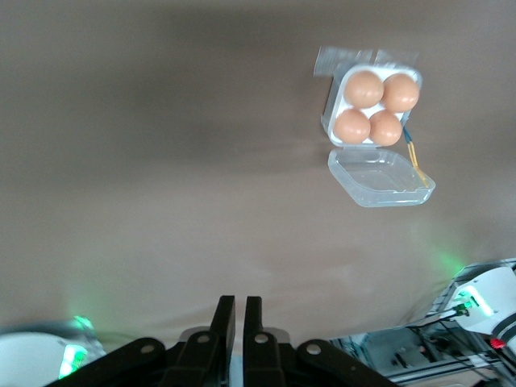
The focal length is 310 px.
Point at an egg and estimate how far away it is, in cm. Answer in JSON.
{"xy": [364, 86], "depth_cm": 34.7}
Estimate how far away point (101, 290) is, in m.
0.524
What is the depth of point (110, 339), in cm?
61.7
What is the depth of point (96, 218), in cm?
43.0
